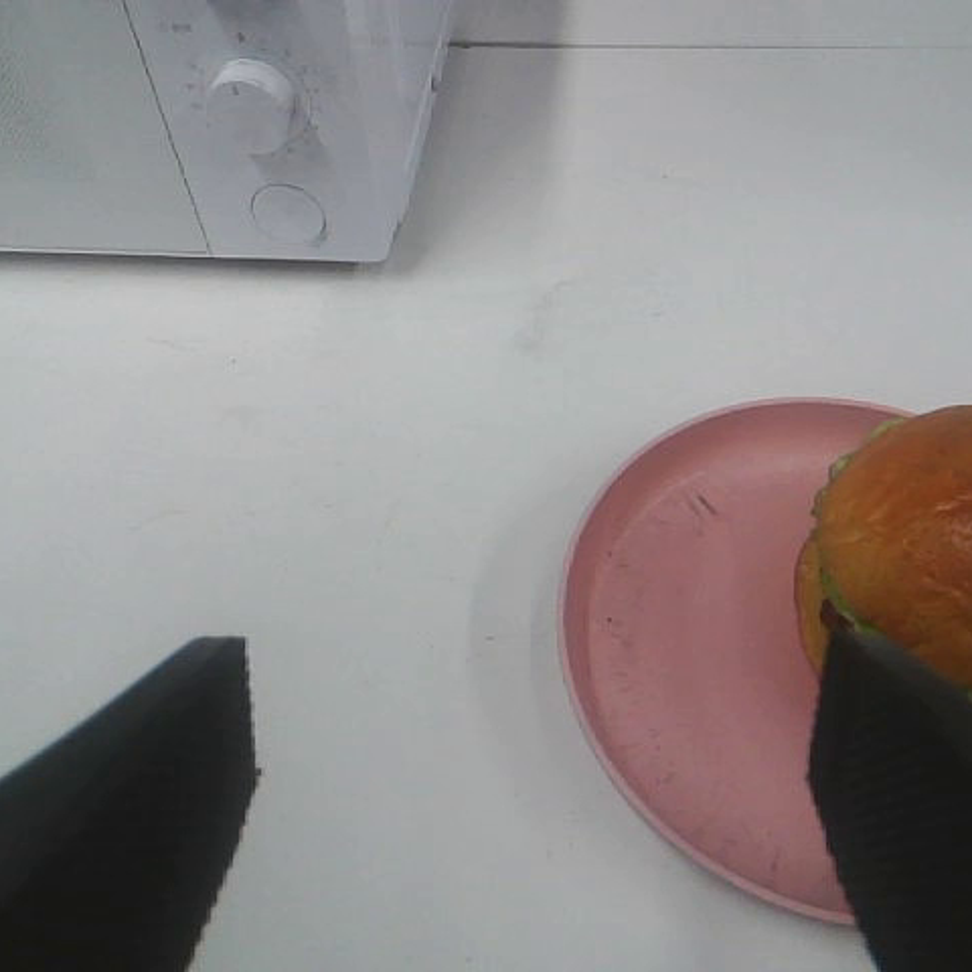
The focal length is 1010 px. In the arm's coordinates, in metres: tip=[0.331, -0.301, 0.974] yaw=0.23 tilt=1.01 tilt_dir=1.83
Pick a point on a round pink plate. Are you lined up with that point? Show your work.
Round pink plate: at (693, 610)
Going straight down, the gripper lands: below the image
Offset right in the image ≈ 0.060 m
Offset up in the image ≈ 0.140 m
Image right, in the arm's axes = (cos(yaw), sin(yaw)) = (cos(0.23), sin(0.23)) = (0.974, 0.228)
Image up, in the arm's axes = (-sin(yaw), cos(yaw)) = (-0.228, 0.974)
Move = offset right × image right + offset up × image up = 0.060 × (0.974, 0.228) + 0.140 × (-0.228, 0.974) = (0.027, 0.150) m
Goal = tip + move = (0.331, -0.301) + (0.027, 0.150) = (0.358, -0.151) m
Distance to move = √(0.027² + 0.150²) = 0.152 m
Lined up (within 0.02 m)? 0.152 ≥ 0.02, so no
